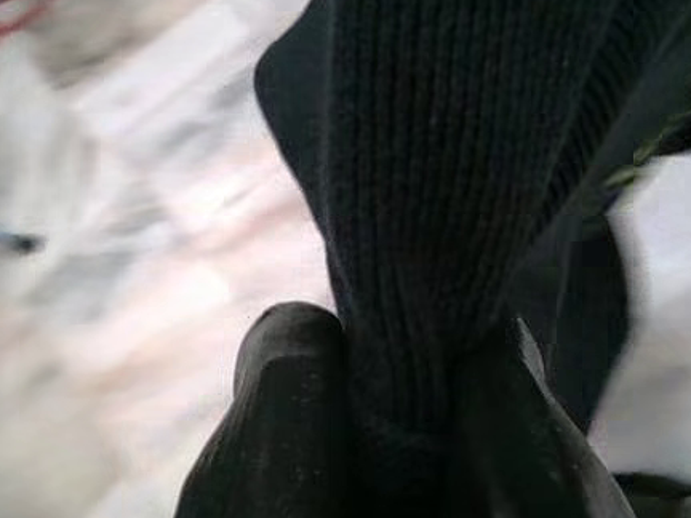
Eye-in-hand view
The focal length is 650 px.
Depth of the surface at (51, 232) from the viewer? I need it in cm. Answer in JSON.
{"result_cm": 95}
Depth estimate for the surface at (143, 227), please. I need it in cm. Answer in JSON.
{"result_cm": 91}
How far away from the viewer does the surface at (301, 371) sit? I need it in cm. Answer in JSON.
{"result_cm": 6}
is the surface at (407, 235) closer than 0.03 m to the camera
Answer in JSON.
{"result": false}
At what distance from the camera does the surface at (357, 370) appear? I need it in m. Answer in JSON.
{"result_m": 0.07}
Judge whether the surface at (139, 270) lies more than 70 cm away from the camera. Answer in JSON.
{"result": true}
